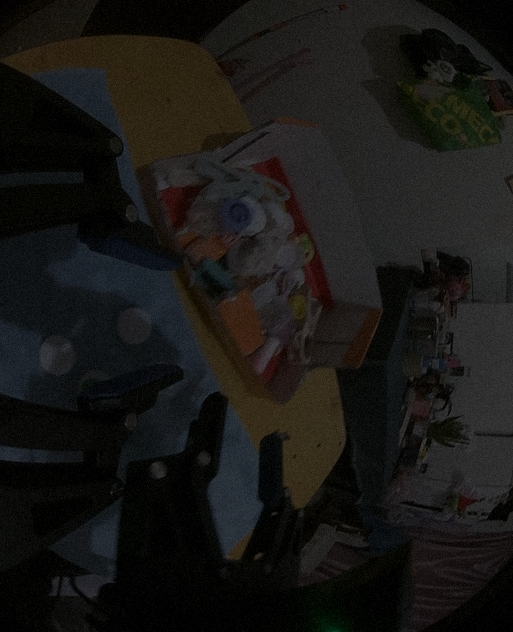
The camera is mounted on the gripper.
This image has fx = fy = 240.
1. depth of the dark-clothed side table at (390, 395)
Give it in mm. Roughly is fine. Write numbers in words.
Six hundred thirty-one millimetres
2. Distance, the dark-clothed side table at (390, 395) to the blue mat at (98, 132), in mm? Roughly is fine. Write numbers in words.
Eight hundred forty-one millimetres
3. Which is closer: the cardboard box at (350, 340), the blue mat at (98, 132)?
The blue mat
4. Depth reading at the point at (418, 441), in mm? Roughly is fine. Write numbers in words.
Nine hundred twenty-two millimetres
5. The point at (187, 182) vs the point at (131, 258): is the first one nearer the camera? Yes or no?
No
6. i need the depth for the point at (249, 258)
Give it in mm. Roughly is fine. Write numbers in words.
Two hundred sixteen millimetres
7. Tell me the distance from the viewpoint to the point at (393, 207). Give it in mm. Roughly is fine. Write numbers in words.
Eight hundred sixty-two millimetres
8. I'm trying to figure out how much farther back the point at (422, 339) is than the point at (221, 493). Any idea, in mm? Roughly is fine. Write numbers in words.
Four hundred eighty-nine millimetres
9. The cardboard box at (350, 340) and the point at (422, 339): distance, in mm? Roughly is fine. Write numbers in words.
Seven hundred thirty-one millimetres
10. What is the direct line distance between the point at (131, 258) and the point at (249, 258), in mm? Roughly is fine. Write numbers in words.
One hundred thirty-eight millimetres
